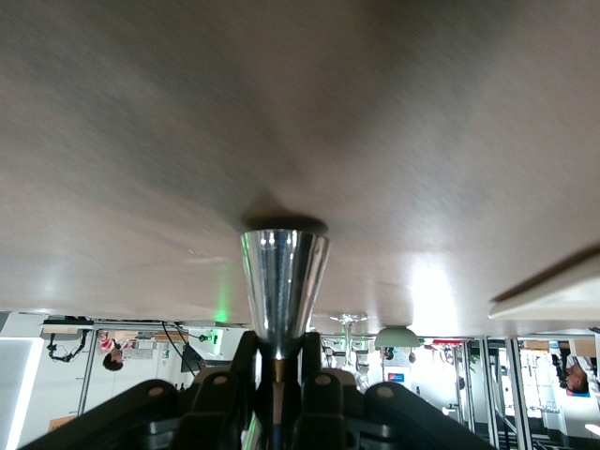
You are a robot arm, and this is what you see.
Input: Find a silver cone-shaped metal cup. Give the pixel, then the depth in inches. (Use n/a if it's out of view.)
Output: (283,272), 5.4 inches
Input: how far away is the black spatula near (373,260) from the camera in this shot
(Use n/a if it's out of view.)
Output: n/a
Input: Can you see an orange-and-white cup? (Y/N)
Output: N
Input: what is distance of the surface at (343,162) to the camera
Output: Maybe 3.8 inches.
Input: farther from camera: the surface at (137,274) or the surface at (264,434)?
Output: The surface at (137,274) is farther.
